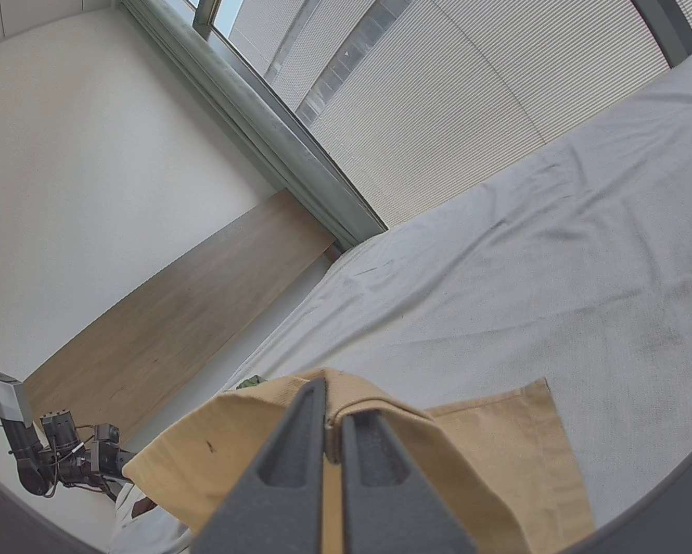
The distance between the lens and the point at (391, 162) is 1120 mm.
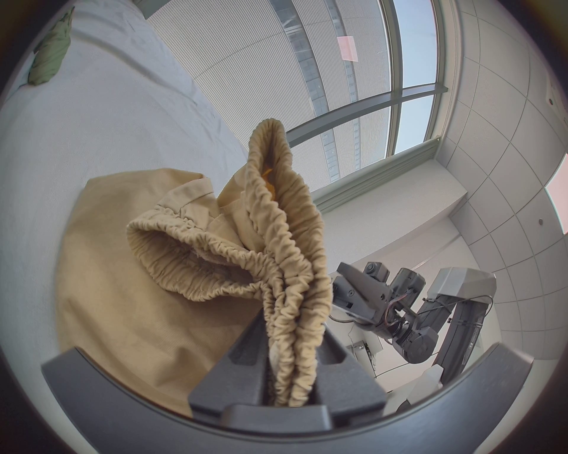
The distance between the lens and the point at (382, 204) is 1813 mm.
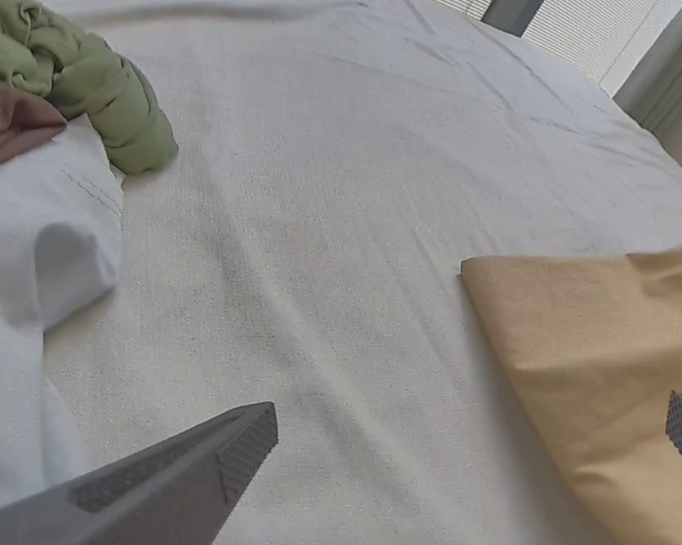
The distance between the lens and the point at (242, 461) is 92 mm.
